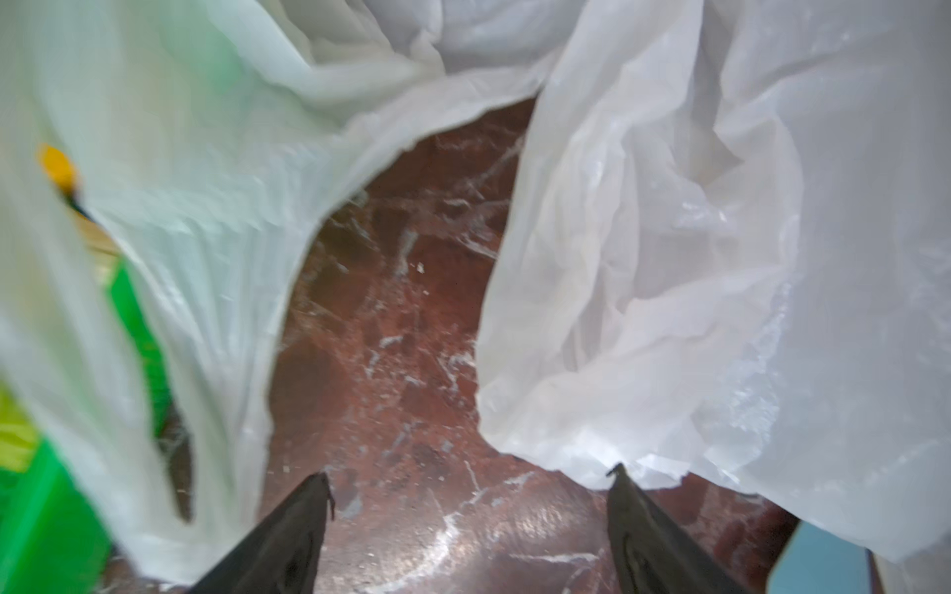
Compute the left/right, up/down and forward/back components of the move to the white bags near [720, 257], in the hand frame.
11.2 centimetres to the right, 3.8 centimetres up, 7.8 centimetres forward.

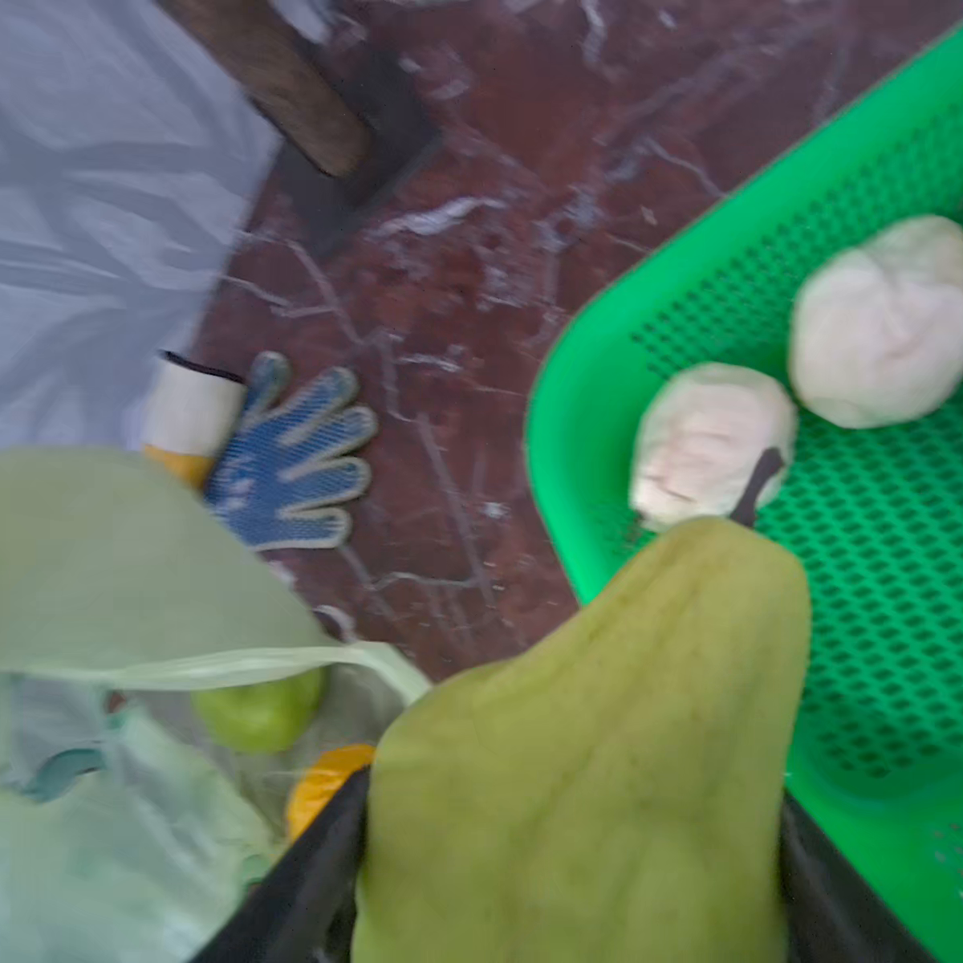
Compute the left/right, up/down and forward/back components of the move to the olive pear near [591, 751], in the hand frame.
0.4 centimetres to the right, 2.0 centimetres up, 0.8 centimetres back.

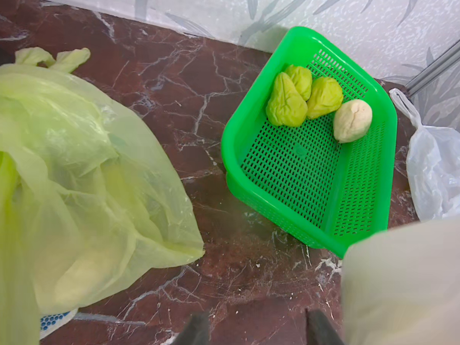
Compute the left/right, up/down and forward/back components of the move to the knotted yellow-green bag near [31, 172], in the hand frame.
13.3 centimetres to the left, 2.3 centimetres up, 7.3 centimetres forward.

